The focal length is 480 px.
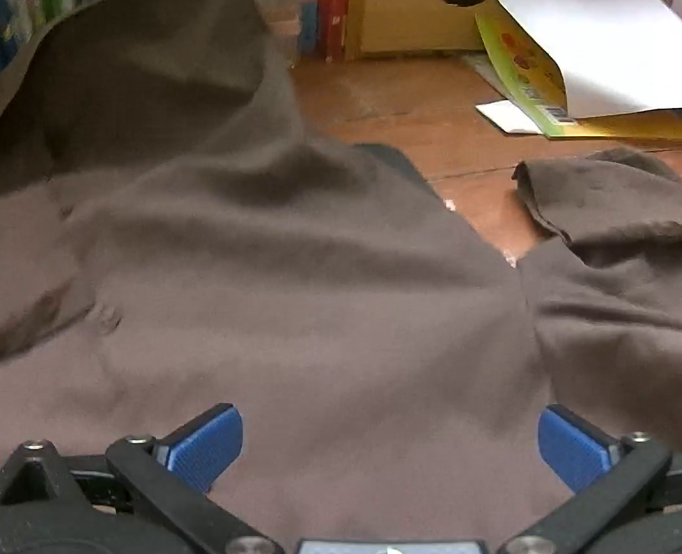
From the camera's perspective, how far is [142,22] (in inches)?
11.80

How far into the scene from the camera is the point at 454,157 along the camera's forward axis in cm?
33.8

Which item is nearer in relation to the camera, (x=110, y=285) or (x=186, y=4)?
(x=110, y=285)

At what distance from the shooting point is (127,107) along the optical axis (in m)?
0.305

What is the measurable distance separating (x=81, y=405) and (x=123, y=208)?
12.4 centimetres

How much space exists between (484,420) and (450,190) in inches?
6.59

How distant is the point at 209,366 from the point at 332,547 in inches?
6.07

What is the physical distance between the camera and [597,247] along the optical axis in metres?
0.251

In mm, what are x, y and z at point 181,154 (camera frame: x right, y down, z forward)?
(-105, -79, 294)

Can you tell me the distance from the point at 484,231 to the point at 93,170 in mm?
265

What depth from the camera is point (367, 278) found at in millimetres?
247

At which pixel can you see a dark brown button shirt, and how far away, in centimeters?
[296, 298], 23.6 centimeters

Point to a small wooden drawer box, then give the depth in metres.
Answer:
(410, 15), 0.428 metres

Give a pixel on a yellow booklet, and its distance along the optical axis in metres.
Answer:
(525, 69), 0.436 metres

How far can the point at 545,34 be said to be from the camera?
1.288 ft

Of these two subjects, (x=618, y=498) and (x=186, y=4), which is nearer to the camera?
(x=618, y=498)

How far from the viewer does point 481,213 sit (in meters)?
0.297

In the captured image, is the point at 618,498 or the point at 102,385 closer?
the point at 618,498

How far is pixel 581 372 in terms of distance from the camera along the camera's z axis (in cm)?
20.0

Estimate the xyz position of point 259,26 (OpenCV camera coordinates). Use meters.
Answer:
(-0.068, -0.195, 0.336)
